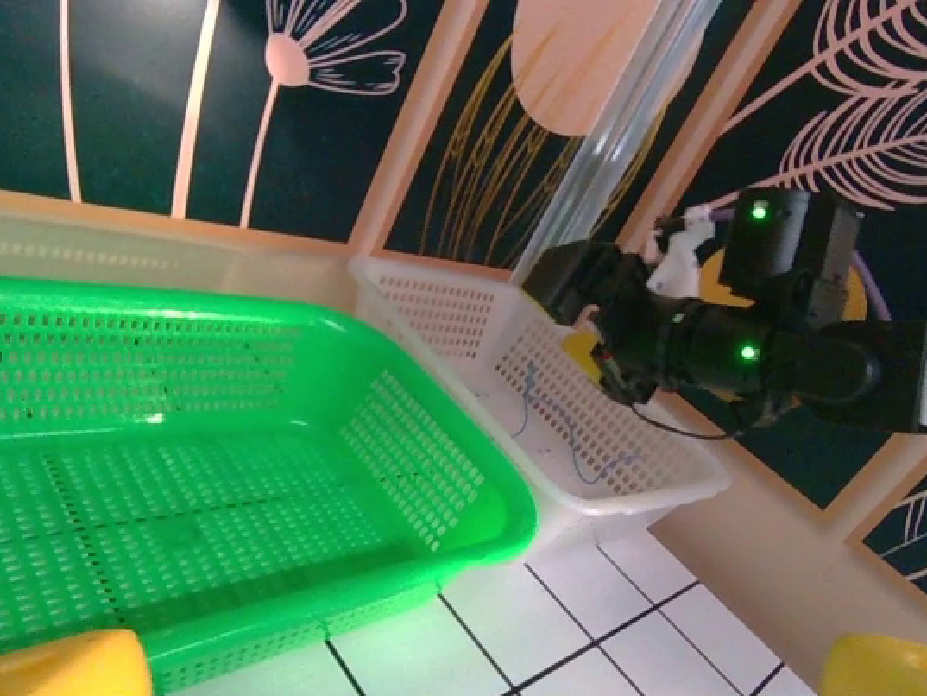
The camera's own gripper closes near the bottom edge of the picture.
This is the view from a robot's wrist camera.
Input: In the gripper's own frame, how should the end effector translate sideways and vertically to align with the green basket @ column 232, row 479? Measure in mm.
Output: left: 171 mm / down: 176 mm
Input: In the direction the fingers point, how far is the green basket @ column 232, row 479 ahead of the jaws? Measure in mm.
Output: about 336 mm
